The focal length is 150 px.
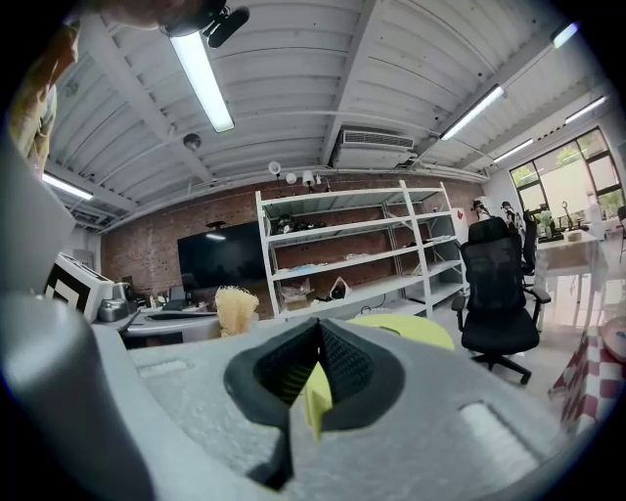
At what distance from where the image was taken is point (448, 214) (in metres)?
2.02

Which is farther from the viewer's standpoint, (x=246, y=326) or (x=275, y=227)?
(x=275, y=227)

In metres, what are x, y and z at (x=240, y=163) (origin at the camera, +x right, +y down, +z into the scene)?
(-1.320, -1.430, 2.241)

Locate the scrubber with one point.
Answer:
(237, 307)

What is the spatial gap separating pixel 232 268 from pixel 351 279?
69.00 inches

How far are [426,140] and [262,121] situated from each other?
2.86 meters

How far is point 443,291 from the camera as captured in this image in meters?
1.99

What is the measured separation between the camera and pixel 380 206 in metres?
2.55

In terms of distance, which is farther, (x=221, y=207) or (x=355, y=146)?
(x=221, y=207)

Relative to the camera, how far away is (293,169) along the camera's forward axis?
2.32m

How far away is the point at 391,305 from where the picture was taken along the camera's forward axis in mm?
2099

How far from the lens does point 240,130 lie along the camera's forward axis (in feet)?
5.16

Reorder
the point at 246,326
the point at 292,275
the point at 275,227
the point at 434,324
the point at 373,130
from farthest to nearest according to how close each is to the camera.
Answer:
the point at 373,130
the point at 275,227
the point at 292,275
the point at 434,324
the point at 246,326

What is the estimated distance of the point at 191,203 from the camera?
7.039ft

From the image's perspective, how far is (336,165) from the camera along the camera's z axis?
2.33 m

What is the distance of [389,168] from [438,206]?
1461 mm

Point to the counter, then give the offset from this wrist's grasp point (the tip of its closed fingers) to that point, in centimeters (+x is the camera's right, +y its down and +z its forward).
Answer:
(416, 331), offset (44.9, 32.4, 41.8)

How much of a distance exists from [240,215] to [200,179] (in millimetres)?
1177

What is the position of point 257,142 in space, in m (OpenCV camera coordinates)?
(-0.866, -1.545, 1.875)
